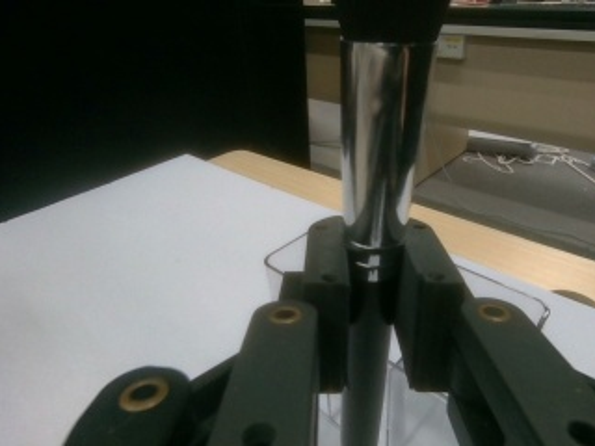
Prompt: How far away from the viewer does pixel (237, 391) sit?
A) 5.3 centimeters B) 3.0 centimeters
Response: A)

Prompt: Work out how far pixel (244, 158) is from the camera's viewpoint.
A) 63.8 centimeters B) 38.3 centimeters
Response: A)

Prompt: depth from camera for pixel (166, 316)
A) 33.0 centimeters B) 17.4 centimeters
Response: A)

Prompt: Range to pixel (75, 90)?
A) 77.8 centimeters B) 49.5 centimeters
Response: A)

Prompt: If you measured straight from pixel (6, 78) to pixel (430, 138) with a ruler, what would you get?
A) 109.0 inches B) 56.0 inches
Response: B)

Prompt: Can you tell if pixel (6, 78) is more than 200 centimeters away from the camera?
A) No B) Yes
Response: A)

